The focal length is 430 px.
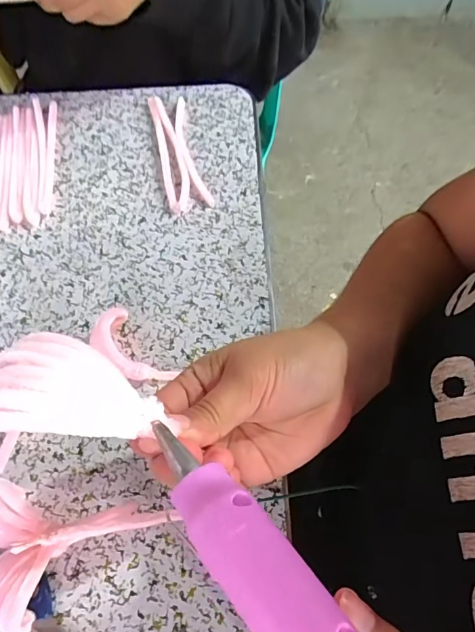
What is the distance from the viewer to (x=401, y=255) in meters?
0.290

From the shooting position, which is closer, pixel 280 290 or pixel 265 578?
pixel 265 578

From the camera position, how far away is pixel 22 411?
12.4cm

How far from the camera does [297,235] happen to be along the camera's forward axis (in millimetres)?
1287

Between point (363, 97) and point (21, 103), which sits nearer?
point (21, 103)

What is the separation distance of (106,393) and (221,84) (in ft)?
1.448

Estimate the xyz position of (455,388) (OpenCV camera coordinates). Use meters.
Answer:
(0.092, 0.033, 0.183)

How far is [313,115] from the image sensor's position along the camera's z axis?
4.952 feet

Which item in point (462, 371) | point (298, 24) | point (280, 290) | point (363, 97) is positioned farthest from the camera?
point (363, 97)

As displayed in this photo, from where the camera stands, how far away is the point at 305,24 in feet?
1.769

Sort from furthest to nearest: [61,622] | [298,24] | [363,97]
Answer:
1. [363,97]
2. [298,24]
3. [61,622]

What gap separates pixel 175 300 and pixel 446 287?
20.1 centimetres

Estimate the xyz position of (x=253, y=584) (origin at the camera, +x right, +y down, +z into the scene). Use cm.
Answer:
(0.4, 7.1, 10.3)

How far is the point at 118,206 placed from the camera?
1.377ft

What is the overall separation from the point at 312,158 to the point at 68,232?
3.806ft

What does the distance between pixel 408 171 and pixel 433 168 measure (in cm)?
7.0

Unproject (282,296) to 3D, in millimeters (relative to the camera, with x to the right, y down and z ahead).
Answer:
(117, -33, 1184)

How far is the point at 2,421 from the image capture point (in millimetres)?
121

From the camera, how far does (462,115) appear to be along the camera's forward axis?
1.511 meters

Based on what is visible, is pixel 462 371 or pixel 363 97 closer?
pixel 462 371

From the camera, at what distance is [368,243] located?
126.7 centimetres

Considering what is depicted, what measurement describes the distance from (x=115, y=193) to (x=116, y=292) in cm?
10.9

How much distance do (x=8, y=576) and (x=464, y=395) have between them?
0.250 m
